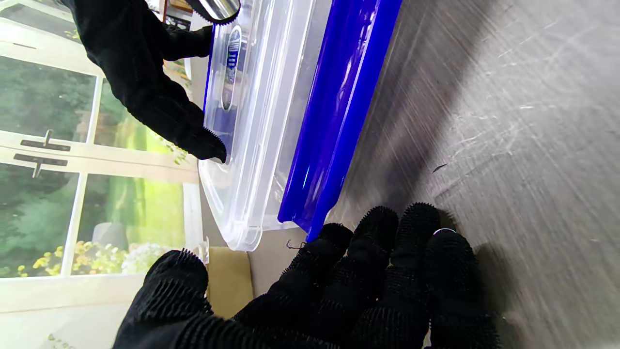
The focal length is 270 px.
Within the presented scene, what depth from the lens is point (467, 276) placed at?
0.091 metres

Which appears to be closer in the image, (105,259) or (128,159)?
(105,259)

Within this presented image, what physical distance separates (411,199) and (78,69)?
0.814 metres

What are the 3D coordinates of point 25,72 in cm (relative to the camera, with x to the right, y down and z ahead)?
(-57.1, -23.3, 53.4)

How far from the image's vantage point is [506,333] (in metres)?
0.097

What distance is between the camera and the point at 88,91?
0.602 m

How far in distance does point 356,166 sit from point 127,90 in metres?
0.133

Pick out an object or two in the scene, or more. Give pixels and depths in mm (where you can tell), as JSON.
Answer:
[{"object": "blue latch", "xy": [334, 111], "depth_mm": 126}, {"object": "clear lid", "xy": [252, 121]}]

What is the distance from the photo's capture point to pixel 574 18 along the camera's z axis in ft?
0.273

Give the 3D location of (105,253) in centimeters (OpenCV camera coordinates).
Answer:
(-33.5, 11.6, 44.5)

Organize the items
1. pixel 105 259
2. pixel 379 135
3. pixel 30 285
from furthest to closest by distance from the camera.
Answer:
pixel 105 259
pixel 30 285
pixel 379 135

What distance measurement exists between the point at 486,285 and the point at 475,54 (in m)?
0.093

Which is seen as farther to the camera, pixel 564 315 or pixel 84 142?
pixel 84 142

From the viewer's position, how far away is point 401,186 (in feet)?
0.450

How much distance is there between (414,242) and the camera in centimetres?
10.8

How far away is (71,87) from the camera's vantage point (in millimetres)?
578

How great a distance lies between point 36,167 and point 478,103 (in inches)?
24.94

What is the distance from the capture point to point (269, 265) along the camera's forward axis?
263mm
